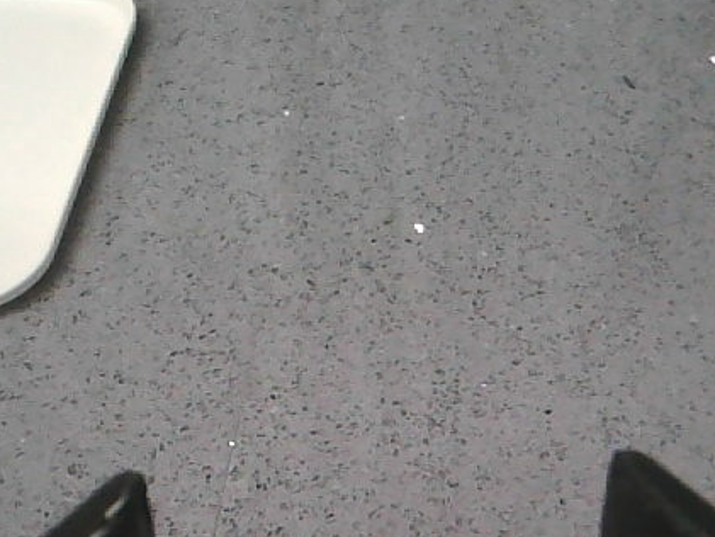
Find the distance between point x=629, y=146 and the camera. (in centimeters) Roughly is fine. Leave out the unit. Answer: 42
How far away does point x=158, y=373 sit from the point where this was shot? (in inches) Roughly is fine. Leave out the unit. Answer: 13
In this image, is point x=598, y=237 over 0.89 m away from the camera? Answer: no
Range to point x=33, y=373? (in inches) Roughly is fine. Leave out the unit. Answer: 13
